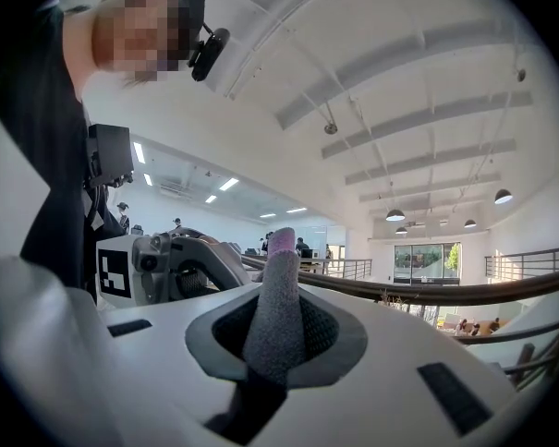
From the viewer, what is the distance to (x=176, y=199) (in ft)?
17.97

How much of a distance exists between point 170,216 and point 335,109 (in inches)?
277.27

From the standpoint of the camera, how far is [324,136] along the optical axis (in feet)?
9.69

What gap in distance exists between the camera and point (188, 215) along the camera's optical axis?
19.084 feet

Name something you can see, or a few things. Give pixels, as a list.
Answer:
- white ceiling (431, 87)

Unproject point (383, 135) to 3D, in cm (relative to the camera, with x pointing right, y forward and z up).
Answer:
(230.2, 231.7, 191.2)

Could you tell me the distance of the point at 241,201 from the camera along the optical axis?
6.66 meters

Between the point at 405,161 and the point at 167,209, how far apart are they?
8.99 m

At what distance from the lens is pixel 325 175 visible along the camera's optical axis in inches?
147.71

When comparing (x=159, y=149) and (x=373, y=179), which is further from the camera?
(x=373, y=179)

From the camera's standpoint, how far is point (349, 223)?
479.0cm

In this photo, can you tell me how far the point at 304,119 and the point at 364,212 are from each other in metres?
5.42

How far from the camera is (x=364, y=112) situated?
6.760 feet

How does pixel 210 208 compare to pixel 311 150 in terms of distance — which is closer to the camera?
pixel 311 150

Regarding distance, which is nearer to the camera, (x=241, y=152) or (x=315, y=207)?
(x=241, y=152)

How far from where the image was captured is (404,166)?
3088 millimetres

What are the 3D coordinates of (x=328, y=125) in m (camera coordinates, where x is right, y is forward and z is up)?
(0.717, 1.711, 1.428)

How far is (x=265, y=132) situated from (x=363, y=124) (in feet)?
7.02
